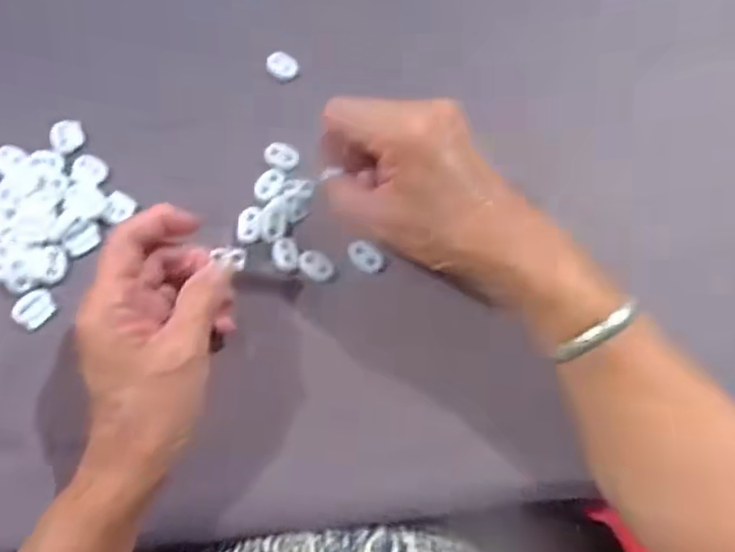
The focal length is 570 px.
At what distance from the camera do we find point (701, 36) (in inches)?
24.01

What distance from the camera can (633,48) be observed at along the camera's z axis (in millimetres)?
646

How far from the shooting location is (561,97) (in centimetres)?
68.1

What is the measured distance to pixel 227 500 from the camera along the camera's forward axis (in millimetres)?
305

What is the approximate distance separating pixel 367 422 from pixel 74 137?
0.854 ft

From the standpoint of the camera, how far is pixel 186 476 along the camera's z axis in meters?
0.311

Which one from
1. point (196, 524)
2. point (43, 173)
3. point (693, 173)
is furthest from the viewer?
point (693, 173)

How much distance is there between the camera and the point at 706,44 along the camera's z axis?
60.9 centimetres

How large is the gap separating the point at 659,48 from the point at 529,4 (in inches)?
5.79

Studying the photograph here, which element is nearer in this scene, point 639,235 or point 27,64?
point 639,235

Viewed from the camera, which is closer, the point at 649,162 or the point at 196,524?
the point at 196,524

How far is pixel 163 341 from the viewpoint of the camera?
26.2cm

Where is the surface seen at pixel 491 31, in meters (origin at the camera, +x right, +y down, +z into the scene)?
(0.143, -0.286, 0.678)

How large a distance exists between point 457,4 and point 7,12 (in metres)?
0.826

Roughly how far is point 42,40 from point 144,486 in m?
1.096

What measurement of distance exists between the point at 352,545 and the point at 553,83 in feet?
1.867

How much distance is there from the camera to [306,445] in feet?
1.034

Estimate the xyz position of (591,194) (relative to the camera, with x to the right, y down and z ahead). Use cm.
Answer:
(25.5, -9.4, 67.8)

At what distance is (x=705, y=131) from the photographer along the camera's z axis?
0.620 metres

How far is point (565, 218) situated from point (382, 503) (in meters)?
0.471

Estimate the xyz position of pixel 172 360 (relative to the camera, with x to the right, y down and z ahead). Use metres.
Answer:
(-0.090, 0.039, 0.256)

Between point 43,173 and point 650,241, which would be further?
point 650,241

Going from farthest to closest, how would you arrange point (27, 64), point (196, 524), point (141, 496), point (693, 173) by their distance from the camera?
point (27, 64) > point (693, 173) > point (196, 524) > point (141, 496)
